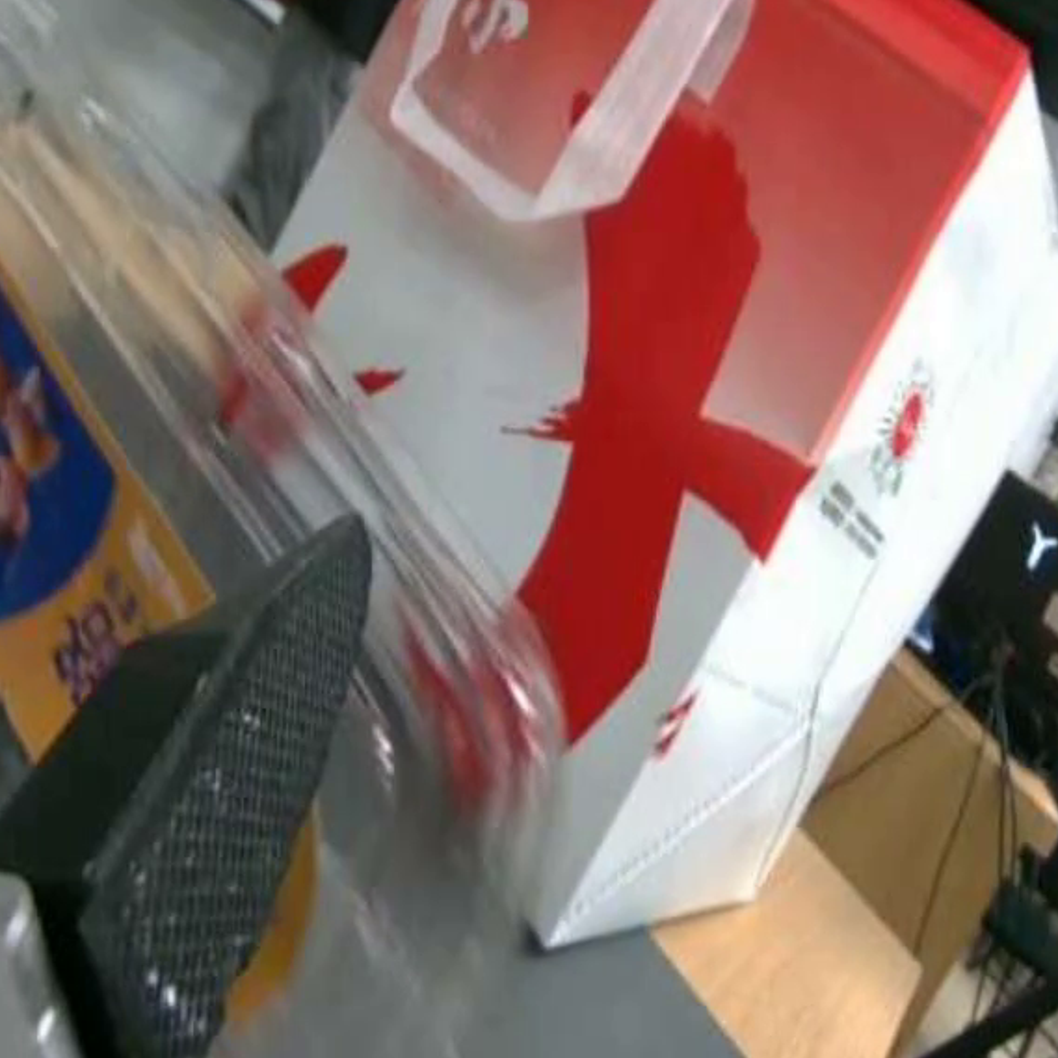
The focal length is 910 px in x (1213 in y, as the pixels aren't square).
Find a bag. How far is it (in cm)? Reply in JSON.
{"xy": [672, 237], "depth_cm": 33.3}
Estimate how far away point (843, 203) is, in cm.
31.2
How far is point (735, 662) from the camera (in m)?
0.330
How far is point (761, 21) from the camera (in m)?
0.327
